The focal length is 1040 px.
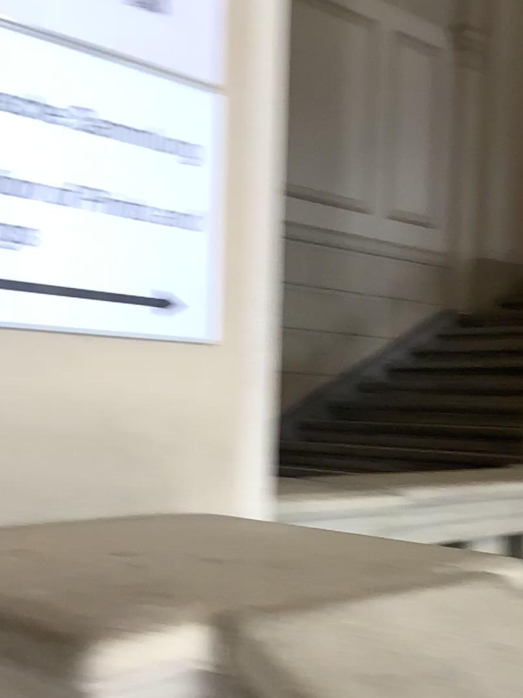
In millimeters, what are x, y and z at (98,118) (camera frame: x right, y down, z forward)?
(-172, -243, 1137)

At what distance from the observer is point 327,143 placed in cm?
130

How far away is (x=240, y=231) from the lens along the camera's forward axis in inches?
47.6

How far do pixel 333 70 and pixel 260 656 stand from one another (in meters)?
0.89

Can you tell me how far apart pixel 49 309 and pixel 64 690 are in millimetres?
544

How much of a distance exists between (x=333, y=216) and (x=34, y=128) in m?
0.38

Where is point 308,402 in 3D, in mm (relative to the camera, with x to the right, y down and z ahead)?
(60, 68, 1314)

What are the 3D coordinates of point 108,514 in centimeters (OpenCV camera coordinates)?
(-16, 18, 112)

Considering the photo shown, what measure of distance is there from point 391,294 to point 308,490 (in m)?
0.30

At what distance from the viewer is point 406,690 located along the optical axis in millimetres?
581

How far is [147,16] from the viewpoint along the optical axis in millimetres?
1188

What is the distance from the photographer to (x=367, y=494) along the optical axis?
162 cm

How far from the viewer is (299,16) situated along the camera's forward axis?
1270mm

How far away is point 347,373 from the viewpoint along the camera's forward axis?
1360mm

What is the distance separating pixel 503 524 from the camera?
192 centimetres

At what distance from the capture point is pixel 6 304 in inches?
43.7
